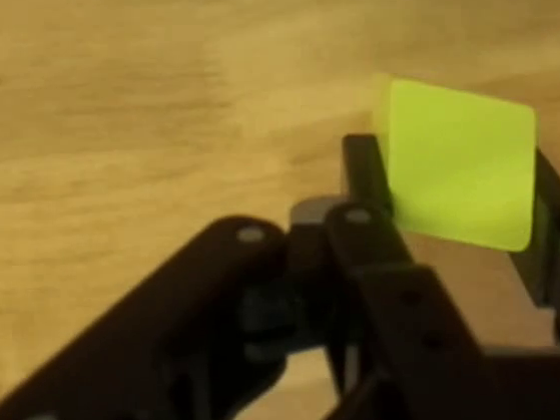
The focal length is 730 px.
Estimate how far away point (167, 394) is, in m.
0.09
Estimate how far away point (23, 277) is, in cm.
23.3
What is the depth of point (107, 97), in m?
0.22
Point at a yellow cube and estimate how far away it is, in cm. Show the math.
Position in the image: (460, 165)
Endpoints: (380, 150), (535, 182)
Span in pixels = √((535 − 380)² + (182 − 150)²) = 158 px
Actual span ≈ 3.1 cm
Depth = focal length × actual span / span in pixels = 730 × 3.1 / 158 = 14.3 cm
